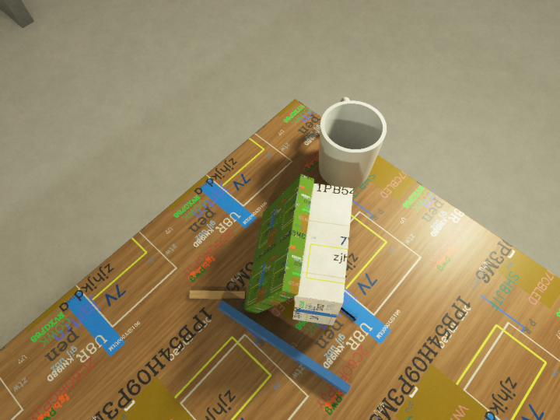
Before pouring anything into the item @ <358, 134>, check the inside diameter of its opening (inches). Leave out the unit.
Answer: 3
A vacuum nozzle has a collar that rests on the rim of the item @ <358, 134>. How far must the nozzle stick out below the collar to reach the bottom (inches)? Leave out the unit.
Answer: 3
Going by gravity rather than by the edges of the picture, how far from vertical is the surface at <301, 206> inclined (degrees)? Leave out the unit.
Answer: 66
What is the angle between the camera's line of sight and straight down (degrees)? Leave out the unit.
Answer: 28
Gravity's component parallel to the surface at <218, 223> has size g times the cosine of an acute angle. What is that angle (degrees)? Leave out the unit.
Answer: 90
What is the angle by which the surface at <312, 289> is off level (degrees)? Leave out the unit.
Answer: 0
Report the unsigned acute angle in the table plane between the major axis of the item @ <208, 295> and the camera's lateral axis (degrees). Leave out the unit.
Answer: 1
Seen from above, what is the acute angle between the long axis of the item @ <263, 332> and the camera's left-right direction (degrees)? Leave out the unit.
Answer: 33
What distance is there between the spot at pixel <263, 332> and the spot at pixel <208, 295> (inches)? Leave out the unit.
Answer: 3
